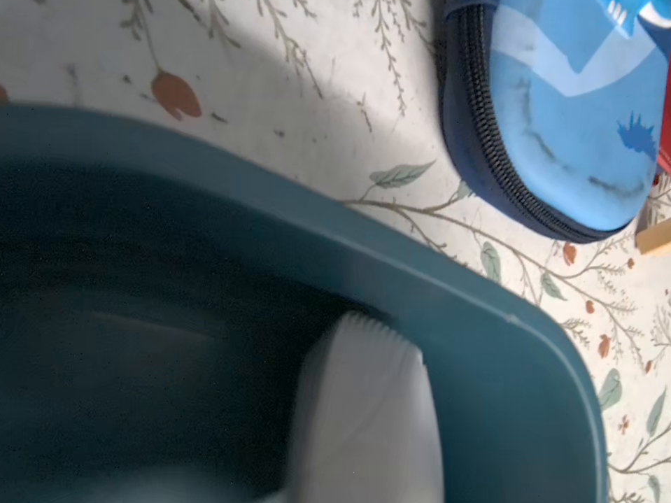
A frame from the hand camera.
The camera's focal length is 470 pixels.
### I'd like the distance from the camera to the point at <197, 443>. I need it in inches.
about 5 inches

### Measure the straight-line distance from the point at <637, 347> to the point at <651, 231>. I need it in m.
about 0.06 meters

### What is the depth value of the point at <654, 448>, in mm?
about 254 millimeters

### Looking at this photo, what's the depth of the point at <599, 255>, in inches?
about 9 inches

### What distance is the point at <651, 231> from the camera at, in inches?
about 9 inches

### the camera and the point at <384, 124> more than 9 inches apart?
no

